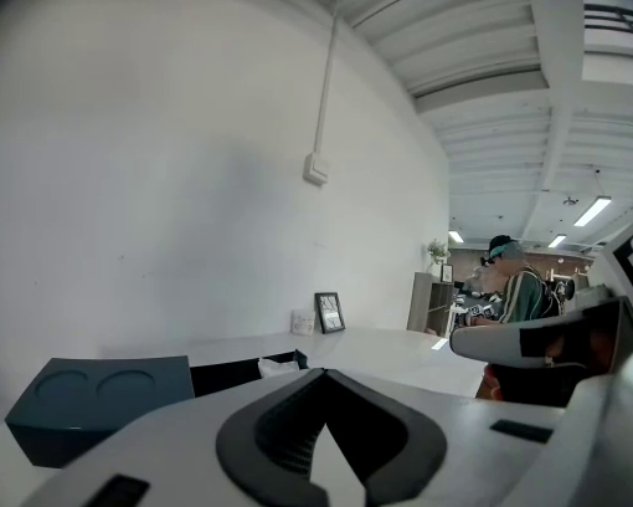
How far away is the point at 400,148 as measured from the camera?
1052 mm

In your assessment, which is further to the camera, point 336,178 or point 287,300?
point 336,178

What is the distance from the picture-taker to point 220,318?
45.9cm

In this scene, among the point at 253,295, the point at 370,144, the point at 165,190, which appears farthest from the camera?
the point at 370,144

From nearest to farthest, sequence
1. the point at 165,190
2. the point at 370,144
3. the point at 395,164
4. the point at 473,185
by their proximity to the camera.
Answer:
the point at 165,190, the point at 370,144, the point at 395,164, the point at 473,185

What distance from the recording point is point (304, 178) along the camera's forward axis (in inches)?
24.62

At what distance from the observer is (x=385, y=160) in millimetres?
939

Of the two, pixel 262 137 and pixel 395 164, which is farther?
pixel 395 164

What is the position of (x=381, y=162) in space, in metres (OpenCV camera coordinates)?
(0.333, -0.483, 0.919)

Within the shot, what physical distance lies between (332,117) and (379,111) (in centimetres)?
42.9

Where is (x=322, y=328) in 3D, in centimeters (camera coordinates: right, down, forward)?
(1.8, 26.0, 61.5)

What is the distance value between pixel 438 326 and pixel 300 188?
166.0cm

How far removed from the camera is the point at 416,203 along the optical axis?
3.924 feet

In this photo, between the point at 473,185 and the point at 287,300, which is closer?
the point at 287,300

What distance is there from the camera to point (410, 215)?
44.60 inches

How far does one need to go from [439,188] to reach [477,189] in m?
1.34

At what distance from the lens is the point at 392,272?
3.304 feet

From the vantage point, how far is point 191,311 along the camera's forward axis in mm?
413

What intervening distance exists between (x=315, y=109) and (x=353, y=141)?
21.4 cm

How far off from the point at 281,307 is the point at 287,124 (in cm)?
60.2

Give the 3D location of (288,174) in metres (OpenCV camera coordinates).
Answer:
(-0.089, -0.253, 0.588)

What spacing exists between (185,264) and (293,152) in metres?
0.47

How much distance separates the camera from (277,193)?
566 millimetres
